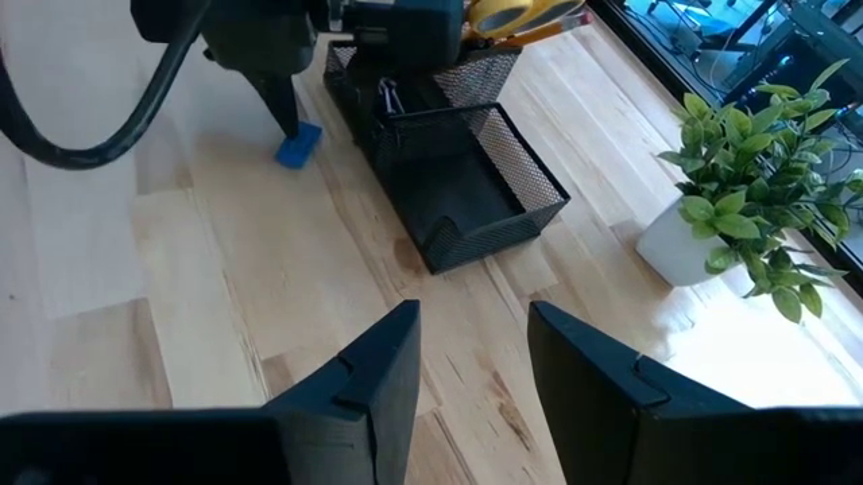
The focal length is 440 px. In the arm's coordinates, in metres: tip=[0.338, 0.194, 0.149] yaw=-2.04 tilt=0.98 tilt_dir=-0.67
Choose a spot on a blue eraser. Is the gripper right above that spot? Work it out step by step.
Blue eraser: pixel (294, 150)
Spot straight below the gripper: (373, 435)
Offset right in the image ≈ -0.076 m
Offset up in the image ≈ 0.191 m
Image right, in the arm's axes = (cos(yaw), sin(yaw)) = (cos(-2.04), sin(-2.04)) = (-0.452, -0.892)
Image up, in the arm's axes = (-sin(yaw), cos(yaw)) = (0.892, -0.452)
Move = offset right × image right + offset up × image up = -0.076 × (-0.452, -0.892) + 0.191 × (0.892, -0.452) = (0.205, -0.019) m
New position = tip + move = (0.338, 0.194) + (0.205, -0.019) = (0.543, 0.175) m
Length of the move = √(0.205² + (-0.019)²) = 0.206 m
Lined up (within 0.02 m)? 0.206 ≥ 0.02, so no
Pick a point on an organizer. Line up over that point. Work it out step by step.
Organizer: pixel (478, 196)
Spot straight below the gripper: (373, 435)
Offset right in the image ≈ 0.073 m
Offset up in the image ≈ 0.190 m
Image right, in the arm's axes = (cos(yaw), sin(yaw)) = (cos(-2.04), sin(-2.04)) = (-0.452, -0.892)
Image up, in the arm's axes = (-sin(yaw), cos(yaw)) = (0.892, -0.452)
Move = offset right × image right + offset up × image up = 0.073 × (-0.452, -0.892) + 0.190 × (0.892, -0.452) = (0.136, -0.151) m
New position = tip + move = (0.338, 0.194) + (0.136, -0.151) = (0.474, 0.043) m
Length of the move = √(0.136² + (-0.151)²) = 0.203 m
Lined up already (within 0.02 m)? 0.203 ≥ 0.02, so no
